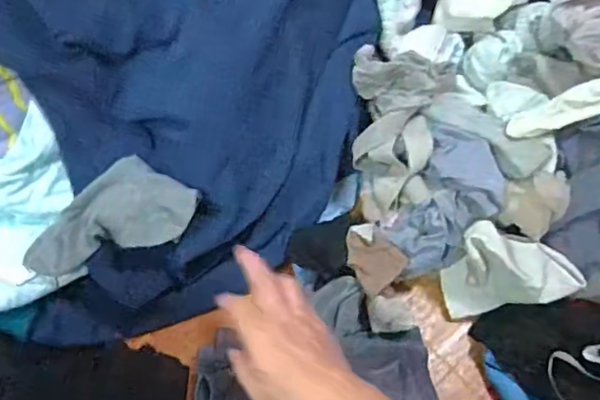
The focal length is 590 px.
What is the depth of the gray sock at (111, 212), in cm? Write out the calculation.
Edge pixels: (54, 280), (172, 177)
Actual size ~ 16.1 cm
Size in pixels = sqrt((172 - 54)**2 + (280 - 177)**2) = 157 px
Depth = focal length * actual size / size in pixels = 590 * 16.1 / 157 = 60.5 cm
